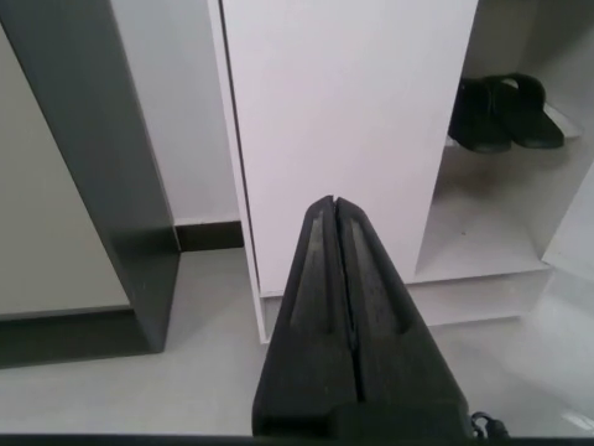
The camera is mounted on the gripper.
How far away from the viewer does the spot at pixel x=191, y=331 sit (cm)? Reply in plain English.
In this image, the depth of the spot at pixel x=191, y=331 is roughly 68.7 centimeters.
How far away from the viewer does the spot at pixel x=343, y=192 sit (cm)? Reply in plain English.
In this image, the depth of the spot at pixel x=343, y=192 is roughly 47.1 centimeters.
How far away from the viewer does the spot at pixel x=11, y=46 sit (cm)? Reply in plain English.
In this image, the depth of the spot at pixel x=11, y=46 is roughly 34.0 centimeters.
How far away from the viewer does the spot at pixel x=261, y=341 sit (cm)? Reply in plain English.
In this image, the depth of the spot at pixel x=261, y=341 is roughly 65.1 centimeters.
How far away from the viewer does the spot at pixel x=140, y=209 sit (cm)? Reply in plain English.
In this image, the depth of the spot at pixel x=140, y=209 is roughly 61.2 centimeters.
